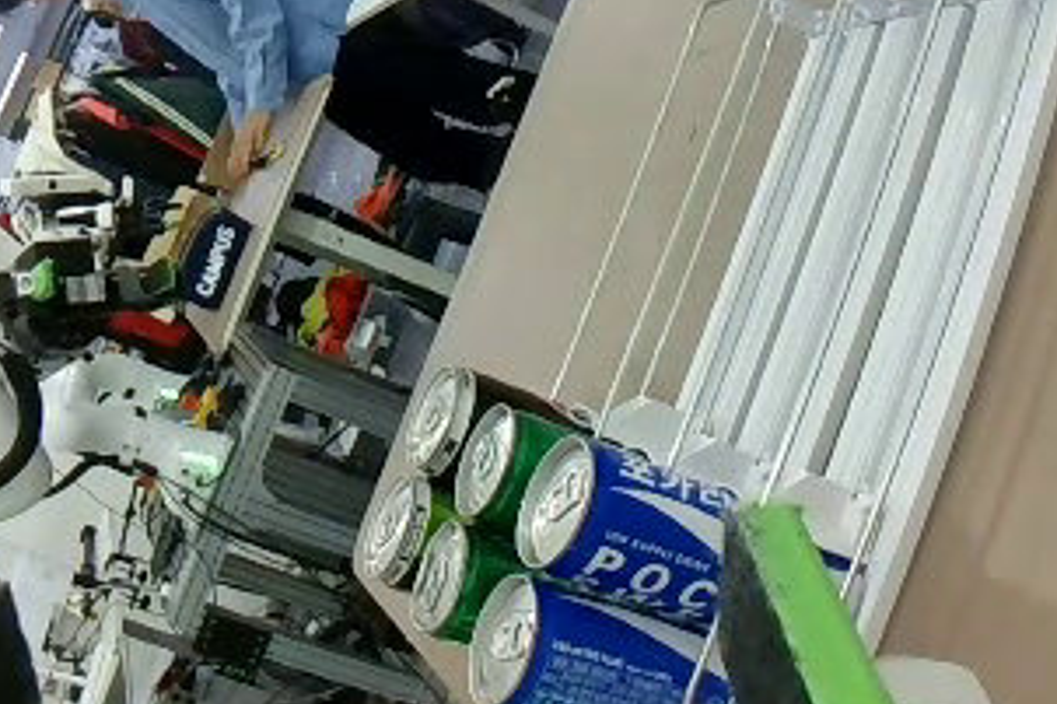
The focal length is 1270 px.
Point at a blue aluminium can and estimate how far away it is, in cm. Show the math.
Pixel: (617, 527)
Edge pixels: (605, 596), (649, 463)
Size in pixels = √((649 - 605)² + (596 - 463)²) = 140 px
True size ≈ 5.2 cm
Depth = focal length × true size / size in pixels = 1270 × 5.2 / 140 = 47.2 cm
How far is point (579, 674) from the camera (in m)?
0.438
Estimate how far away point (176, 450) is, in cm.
269.8
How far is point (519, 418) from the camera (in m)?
0.534
